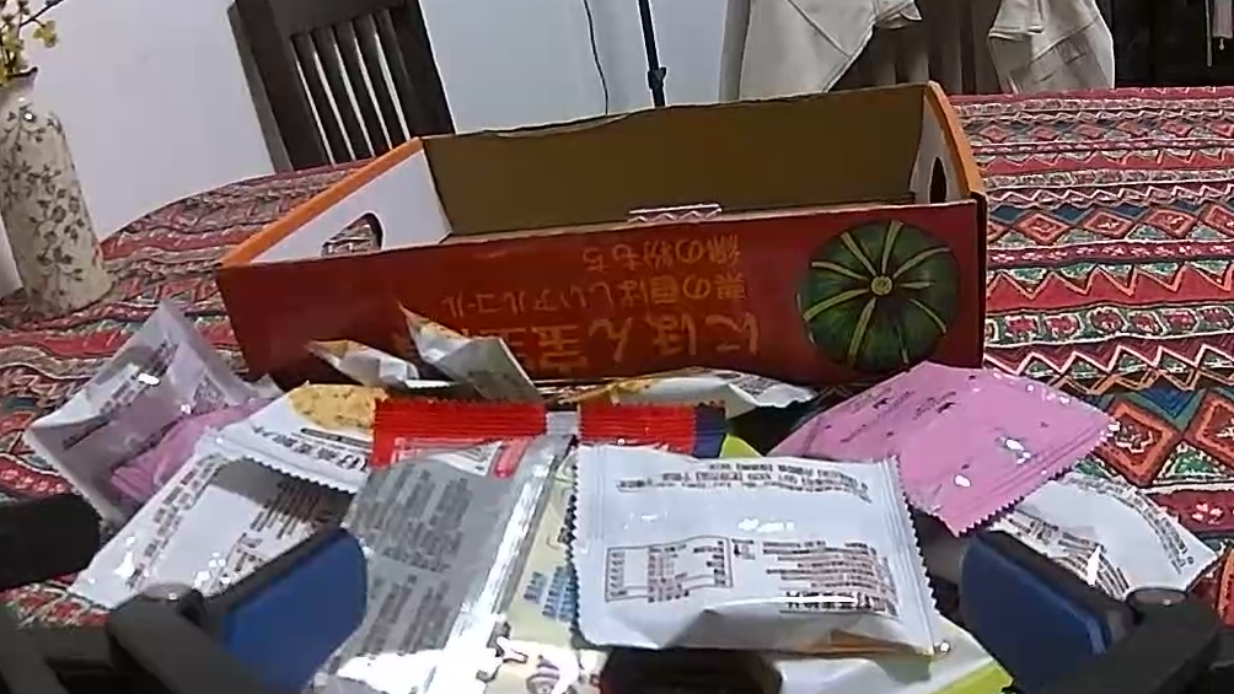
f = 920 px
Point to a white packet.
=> (749, 565)
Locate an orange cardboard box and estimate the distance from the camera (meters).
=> (615, 297), 0.341 metres
